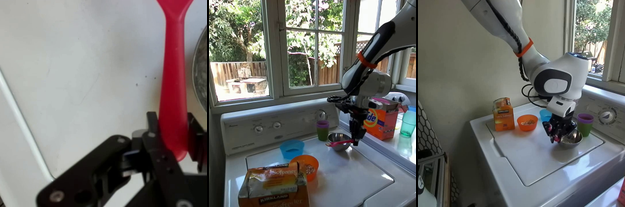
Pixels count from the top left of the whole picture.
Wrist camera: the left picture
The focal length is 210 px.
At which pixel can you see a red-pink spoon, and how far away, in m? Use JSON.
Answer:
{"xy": [174, 71], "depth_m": 0.142}

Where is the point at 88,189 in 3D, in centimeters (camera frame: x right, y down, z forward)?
(-0.6, 3.5, 8.7)

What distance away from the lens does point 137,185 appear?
0.885 ft

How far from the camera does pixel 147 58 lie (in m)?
0.227

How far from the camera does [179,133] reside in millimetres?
142

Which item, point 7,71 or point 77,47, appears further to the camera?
point 7,71

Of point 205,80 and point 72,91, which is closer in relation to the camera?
point 205,80

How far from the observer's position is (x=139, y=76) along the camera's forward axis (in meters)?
0.234

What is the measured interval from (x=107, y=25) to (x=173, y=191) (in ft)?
0.647

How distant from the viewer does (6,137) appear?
0.989 feet

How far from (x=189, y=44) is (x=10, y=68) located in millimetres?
214

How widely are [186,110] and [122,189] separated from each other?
0.570 feet

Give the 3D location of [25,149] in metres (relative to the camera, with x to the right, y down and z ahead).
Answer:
(-0.103, 0.061, 0.299)

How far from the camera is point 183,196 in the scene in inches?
2.73

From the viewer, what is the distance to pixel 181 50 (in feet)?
0.467

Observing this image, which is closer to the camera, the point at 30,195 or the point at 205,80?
the point at 205,80

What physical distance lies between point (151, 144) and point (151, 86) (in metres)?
0.129

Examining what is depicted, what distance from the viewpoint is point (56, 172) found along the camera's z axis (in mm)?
296
